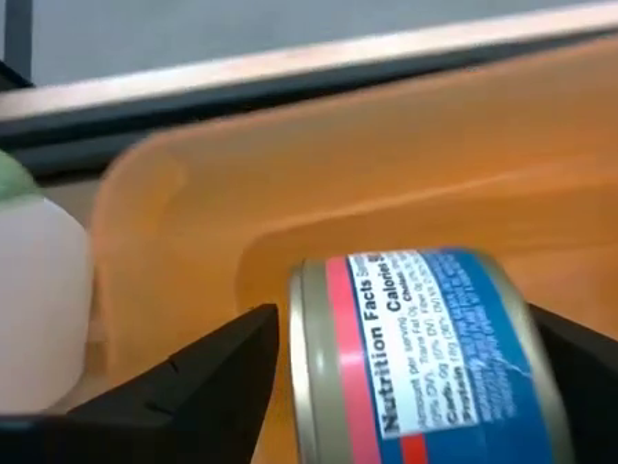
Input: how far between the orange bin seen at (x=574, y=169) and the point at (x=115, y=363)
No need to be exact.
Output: Approximately 16 centimetres
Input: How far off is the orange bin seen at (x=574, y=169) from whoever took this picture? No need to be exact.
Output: Approximately 15 centimetres
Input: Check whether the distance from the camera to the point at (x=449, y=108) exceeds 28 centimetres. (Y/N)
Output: N
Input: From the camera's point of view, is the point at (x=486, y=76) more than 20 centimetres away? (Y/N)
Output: N
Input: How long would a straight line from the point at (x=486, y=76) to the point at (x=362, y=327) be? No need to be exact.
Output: Approximately 7 centimetres
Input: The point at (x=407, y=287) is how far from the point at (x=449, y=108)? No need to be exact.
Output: Approximately 6 centimetres
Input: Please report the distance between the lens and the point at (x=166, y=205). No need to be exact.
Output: Approximately 12 centimetres
